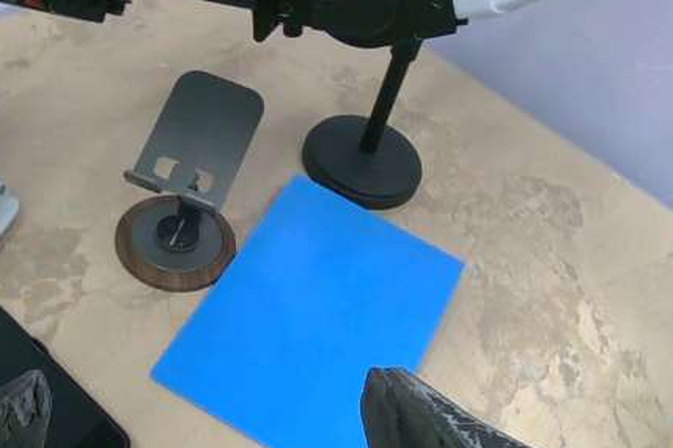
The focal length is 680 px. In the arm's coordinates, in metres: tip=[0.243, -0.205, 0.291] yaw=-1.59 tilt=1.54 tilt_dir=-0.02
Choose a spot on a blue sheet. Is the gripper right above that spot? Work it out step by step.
Blue sheet: at (326, 304)
Where the gripper would land: below the picture
Offset right in the picture ≈ 0.108 m
Offset up in the picture ≈ 0.239 m
Picture right, in the arm's axes = (cos(yaw), sin(yaw)) = (cos(-1.59), sin(-1.59)) = (-0.019, -1.000)
Picture up, in the arm's axes = (-sin(yaw), cos(yaw)) = (1.000, -0.019)
Move = offset right * picture right + offset up * picture up = 0.108 * (-0.019, -1.000) + 0.239 * (1.000, -0.019) = (0.237, -0.113) m
Target = tip + move = (0.243, -0.205) + (0.237, -0.113) = (0.480, -0.318) m
Distance to move = sqrt(0.237^2 + (-0.113)^2) = 0.263 m
Lined up (within 0.02 m)? 0.263 >= 0.02, so no
